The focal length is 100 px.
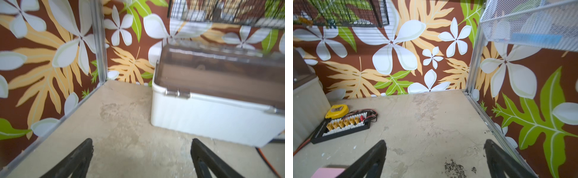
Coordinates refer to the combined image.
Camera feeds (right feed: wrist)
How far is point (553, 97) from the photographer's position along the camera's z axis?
23.0cm

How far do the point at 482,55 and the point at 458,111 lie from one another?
0.27 m

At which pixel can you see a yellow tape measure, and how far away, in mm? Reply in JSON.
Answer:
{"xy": [337, 109], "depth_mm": 359}

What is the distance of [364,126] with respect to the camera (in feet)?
1.03

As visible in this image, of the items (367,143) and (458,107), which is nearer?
(367,143)

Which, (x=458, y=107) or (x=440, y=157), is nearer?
(x=440, y=157)

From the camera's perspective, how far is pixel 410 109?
406 mm

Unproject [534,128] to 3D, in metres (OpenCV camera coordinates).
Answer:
(0.271, 0.102, 0.274)

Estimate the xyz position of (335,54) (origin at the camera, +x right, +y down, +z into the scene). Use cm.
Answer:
(-38.8, -12.5, 38.7)

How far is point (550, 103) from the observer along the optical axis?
0.23 meters

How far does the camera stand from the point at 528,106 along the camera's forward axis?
0.28 metres

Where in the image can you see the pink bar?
(328, 172)

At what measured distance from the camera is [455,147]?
28.4 centimetres

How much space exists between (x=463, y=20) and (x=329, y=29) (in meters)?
0.50

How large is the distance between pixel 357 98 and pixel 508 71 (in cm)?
65.4

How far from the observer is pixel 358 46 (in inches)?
15.37

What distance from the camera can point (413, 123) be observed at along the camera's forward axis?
0.35 metres

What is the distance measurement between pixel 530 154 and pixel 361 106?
23.62 inches

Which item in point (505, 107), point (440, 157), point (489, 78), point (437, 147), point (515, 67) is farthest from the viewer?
point (489, 78)
